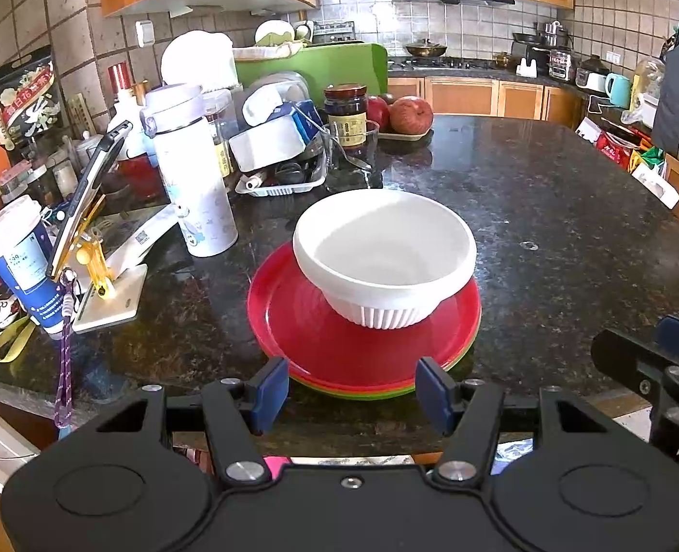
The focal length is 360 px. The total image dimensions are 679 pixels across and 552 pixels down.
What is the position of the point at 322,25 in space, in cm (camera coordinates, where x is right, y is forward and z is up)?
(-15.8, 242.4, 203.7)

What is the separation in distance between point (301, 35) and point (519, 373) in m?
2.270

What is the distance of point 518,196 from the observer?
1.439 feet

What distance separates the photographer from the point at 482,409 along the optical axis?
0.266 feet

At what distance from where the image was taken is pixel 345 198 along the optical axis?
11.16 inches

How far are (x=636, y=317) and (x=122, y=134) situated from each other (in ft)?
1.641

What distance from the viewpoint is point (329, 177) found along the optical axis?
1.557ft

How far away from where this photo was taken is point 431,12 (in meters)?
2.350

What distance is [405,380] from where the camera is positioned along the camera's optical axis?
229mm

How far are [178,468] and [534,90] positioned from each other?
118.59 inches

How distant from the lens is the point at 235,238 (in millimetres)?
408

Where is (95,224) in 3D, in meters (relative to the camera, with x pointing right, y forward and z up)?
(-0.387, 0.473, 0.082)

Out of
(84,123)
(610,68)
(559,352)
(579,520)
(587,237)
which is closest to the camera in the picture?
(579,520)

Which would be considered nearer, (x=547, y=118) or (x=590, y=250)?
(x=590, y=250)

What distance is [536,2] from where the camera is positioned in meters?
2.088

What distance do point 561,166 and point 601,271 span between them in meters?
0.294

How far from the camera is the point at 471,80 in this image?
224.3cm

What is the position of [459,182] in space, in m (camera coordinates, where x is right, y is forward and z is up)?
(0.169, 0.480, 0.134)

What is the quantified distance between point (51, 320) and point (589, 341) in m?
0.535

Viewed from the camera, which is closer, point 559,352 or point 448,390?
point 448,390

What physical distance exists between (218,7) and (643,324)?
166.4 cm

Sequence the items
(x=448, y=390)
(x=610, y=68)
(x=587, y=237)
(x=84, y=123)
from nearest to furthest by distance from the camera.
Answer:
(x=448, y=390)
(x=587, y=237)
(x=84, y=123)
(x=610, y=68)

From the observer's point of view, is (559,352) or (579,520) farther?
(559,352)
